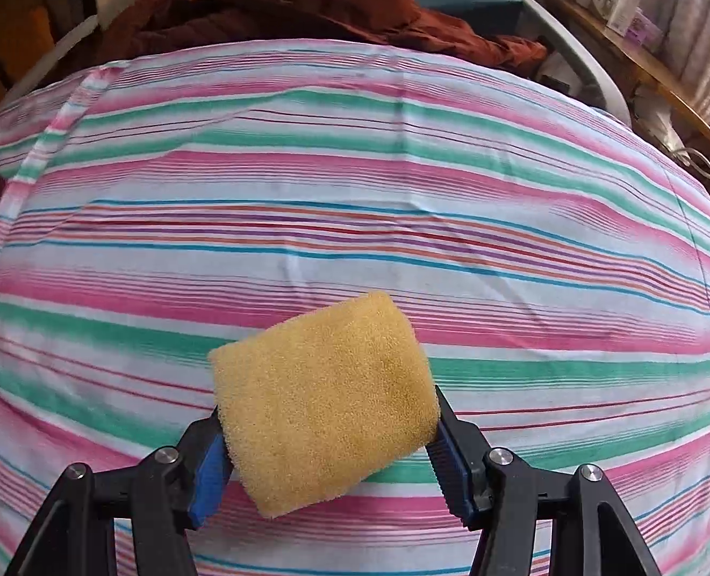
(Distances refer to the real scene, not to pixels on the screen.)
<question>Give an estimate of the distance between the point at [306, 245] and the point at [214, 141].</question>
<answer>0.100 m</answer>
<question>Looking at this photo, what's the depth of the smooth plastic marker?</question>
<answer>No smooth plastic marker in this image</answer>
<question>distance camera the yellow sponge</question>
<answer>0.092 m</answer>
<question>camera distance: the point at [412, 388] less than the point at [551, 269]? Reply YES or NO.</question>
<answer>YES</answer>
